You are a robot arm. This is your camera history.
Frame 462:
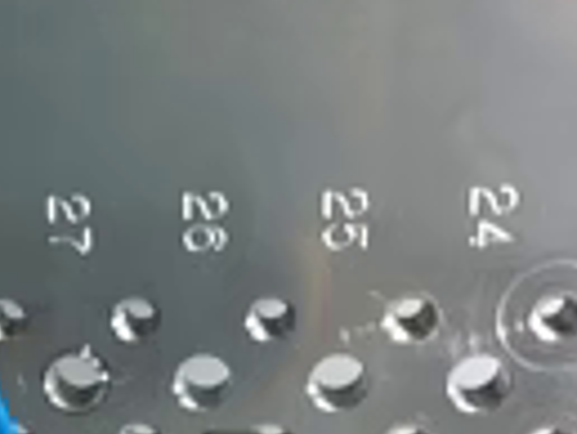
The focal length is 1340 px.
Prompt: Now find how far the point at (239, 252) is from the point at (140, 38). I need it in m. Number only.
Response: 0.034

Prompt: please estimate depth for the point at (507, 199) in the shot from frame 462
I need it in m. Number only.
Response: 0.200

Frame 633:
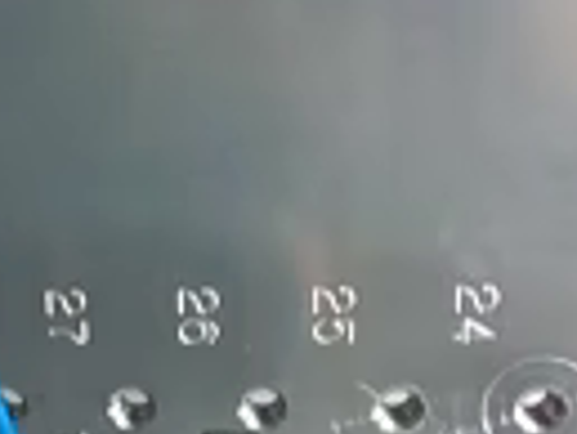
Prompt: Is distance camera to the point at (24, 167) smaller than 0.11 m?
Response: no

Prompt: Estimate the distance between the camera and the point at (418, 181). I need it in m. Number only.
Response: 0.201

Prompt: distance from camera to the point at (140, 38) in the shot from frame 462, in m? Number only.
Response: 0.193

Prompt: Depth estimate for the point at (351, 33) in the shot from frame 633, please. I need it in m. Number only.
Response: 0.196

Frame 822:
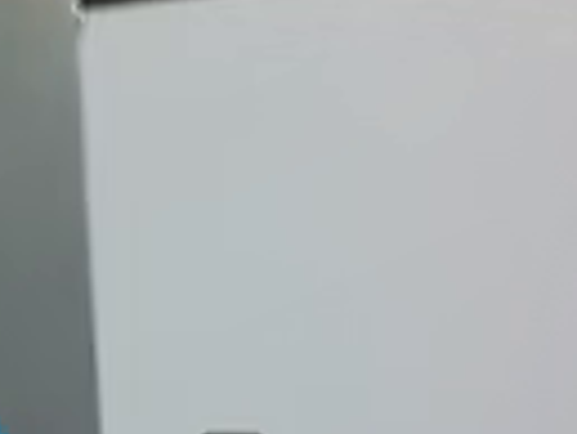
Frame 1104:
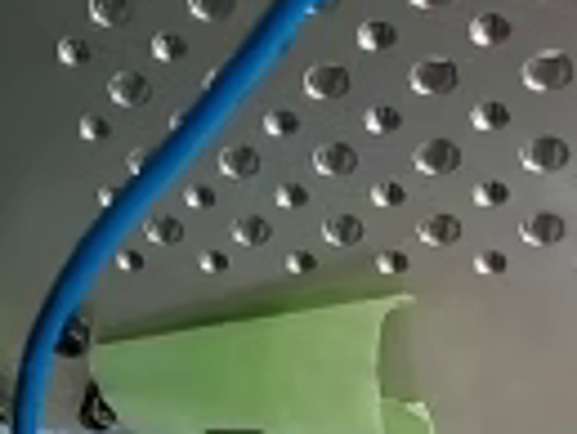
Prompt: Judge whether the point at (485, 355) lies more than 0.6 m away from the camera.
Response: no

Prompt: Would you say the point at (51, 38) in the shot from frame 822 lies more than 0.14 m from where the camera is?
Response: yes

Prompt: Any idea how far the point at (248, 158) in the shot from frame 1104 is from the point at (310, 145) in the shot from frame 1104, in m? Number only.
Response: 0.016

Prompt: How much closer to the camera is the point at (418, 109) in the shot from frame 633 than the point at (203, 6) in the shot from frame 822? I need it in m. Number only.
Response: 0.124

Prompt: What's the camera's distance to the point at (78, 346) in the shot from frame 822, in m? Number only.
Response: 0.235

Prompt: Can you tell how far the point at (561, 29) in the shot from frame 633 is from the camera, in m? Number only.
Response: 0.197

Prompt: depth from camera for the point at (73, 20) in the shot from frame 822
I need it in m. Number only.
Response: 0.220

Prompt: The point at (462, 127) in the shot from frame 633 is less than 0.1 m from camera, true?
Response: no

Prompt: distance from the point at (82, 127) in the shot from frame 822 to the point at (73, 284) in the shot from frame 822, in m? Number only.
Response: 0.027

